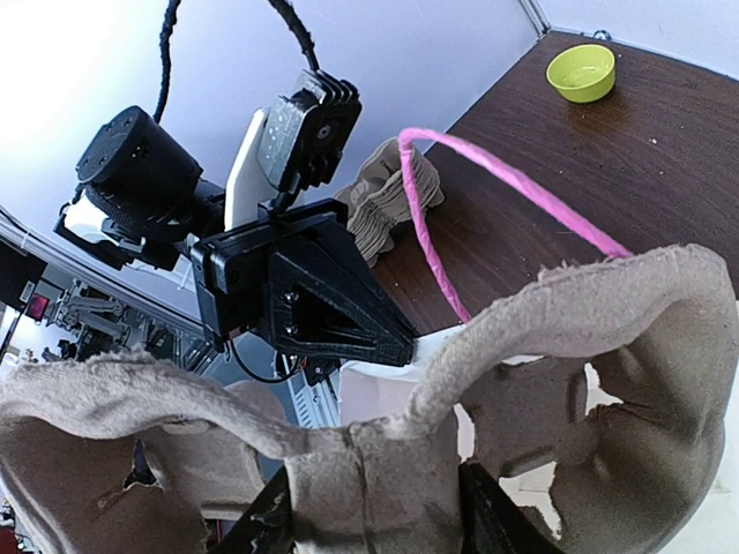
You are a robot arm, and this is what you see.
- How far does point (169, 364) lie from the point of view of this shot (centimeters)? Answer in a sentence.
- The distance from the camera to point (169, 364) is 6.0 cm.
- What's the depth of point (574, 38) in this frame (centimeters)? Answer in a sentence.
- Along the camera's viewing axis, point (574, 38) is 58.5 cm out.
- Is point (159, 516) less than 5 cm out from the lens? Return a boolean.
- False
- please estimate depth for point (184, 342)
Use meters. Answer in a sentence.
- In this image, the depth of point (184, 342) is roughly 1.036 m.
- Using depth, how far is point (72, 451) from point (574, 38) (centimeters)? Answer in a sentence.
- The distance separating point (72, 451) and point (574, 38) is roughly 84.6 cm.
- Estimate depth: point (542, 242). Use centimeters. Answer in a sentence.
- Relative to the camera, point (542, 242) sits at a depth of 46.6 cm.
